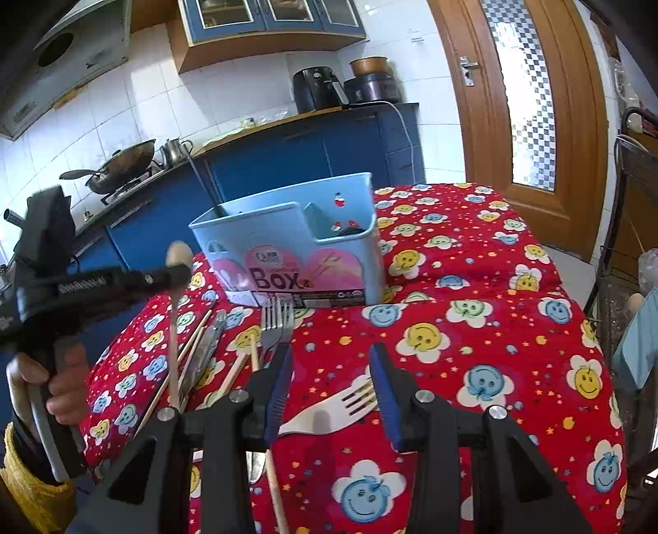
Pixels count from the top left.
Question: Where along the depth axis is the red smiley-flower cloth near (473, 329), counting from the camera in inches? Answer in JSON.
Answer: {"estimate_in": 6.8}

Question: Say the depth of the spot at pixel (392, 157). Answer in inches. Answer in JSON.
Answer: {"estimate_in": 47.8}

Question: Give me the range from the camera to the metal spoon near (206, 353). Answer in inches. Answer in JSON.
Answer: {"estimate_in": 9.0}

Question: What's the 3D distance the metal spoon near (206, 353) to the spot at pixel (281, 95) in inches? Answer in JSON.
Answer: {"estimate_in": 60.1}

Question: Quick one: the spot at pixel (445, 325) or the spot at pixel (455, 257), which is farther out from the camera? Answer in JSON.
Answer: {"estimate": "spot at pixel (455, 257)"}

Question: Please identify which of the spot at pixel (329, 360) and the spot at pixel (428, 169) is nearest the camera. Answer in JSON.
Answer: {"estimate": "spot at pixel (329, 360)"}

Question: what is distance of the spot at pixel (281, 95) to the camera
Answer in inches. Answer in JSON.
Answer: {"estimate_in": 45.7}

